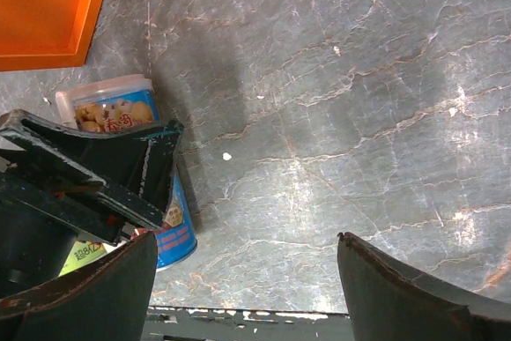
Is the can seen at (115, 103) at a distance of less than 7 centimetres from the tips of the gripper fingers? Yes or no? no
